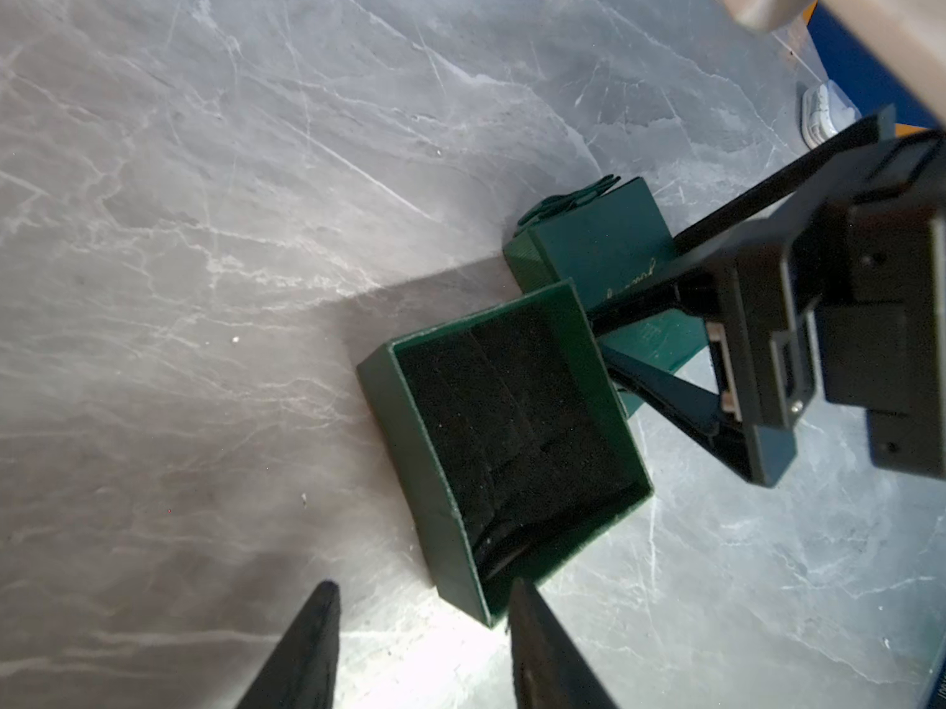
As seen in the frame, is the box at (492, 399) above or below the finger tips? Above.
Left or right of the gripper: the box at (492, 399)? Right.
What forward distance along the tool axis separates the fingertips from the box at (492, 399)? 2.7 in.
